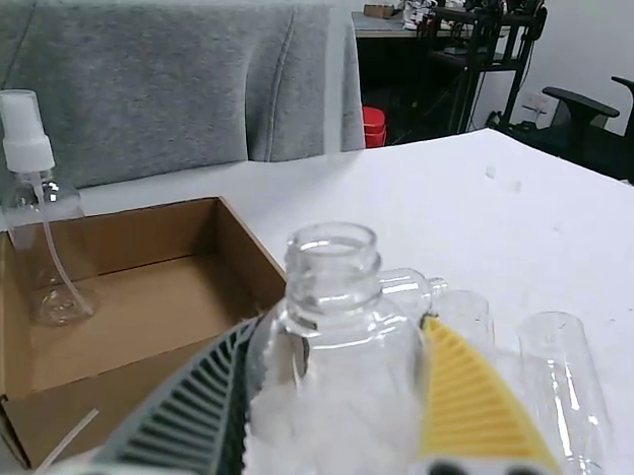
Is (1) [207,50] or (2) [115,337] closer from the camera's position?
(2) [115,337]

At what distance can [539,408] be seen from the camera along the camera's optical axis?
0.896 feet

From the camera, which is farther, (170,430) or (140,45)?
(140,45)

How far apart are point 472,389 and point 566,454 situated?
0.689 ft

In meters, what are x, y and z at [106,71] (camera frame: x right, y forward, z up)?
(-0.200, 0.434, 0.157)

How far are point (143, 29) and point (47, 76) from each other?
9.7cm

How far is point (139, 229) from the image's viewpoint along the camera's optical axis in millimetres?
348

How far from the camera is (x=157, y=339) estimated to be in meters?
0.306

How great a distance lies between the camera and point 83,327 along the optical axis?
30.5 cm

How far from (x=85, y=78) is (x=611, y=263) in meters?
0.509

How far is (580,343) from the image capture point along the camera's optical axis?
320 mm

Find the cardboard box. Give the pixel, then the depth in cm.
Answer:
[146, 231], 35.1 cm

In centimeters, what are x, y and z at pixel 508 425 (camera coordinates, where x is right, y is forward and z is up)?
(3.4, 8.3, -3.3)

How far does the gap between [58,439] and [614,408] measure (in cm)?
30.9

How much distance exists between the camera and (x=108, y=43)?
42.1cm

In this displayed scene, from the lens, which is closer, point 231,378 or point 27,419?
point 231,378

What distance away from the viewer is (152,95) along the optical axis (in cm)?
47.2

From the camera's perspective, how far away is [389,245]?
1.411 ft
